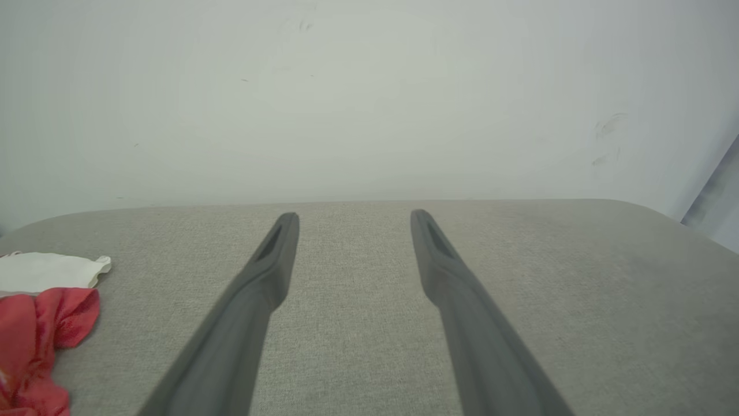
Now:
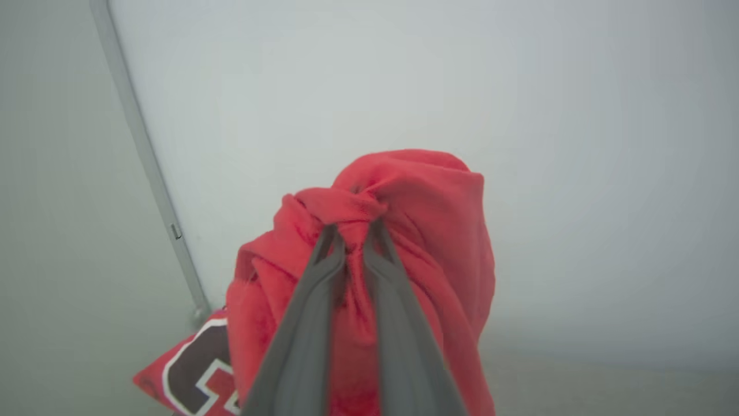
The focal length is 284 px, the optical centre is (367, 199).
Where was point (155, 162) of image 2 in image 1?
out of view
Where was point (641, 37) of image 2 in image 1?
out of view
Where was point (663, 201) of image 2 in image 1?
[417, 62]
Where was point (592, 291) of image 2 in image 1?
[380, 151]
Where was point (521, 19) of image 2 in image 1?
out of view
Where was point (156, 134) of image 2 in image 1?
out of view
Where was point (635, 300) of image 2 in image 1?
[413, 156]
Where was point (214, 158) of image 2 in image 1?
out of view
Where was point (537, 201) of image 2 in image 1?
[320, 63]
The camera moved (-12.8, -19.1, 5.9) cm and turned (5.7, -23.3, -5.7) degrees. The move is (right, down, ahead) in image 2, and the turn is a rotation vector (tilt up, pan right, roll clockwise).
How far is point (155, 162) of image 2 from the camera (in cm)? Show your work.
Match in image 1: out of view, so can't triangulate
Estimated depth ≈ 59.3 cm
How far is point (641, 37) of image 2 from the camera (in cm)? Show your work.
Match in image 1: out of view, so can't triangulate
Estimated depth ≈ 34.4 cm
